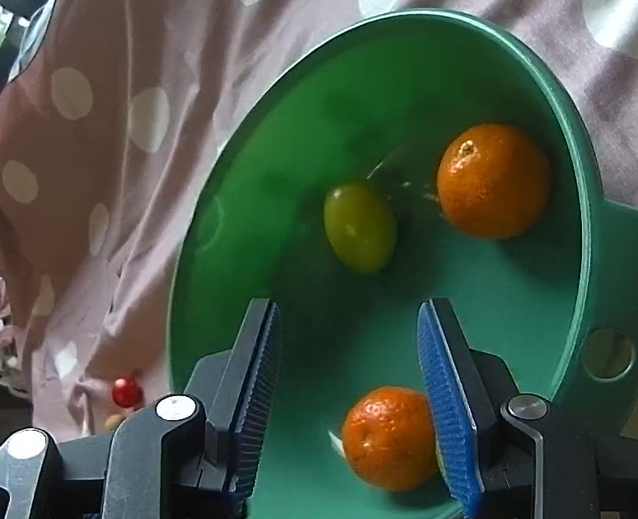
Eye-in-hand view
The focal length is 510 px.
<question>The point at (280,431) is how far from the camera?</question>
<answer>approximately 23.9 cm</answer>
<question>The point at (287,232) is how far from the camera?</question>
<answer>approximately 28.1 cm</answer>
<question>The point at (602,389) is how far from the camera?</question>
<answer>approximately 9.8 cm</answer>
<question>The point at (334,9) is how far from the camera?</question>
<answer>approximately 34.8 cm</answer>
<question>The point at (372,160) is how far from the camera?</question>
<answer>approximately 26.1 cm</answer>
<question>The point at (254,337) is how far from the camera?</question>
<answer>approximately 10.7 cm</answer>
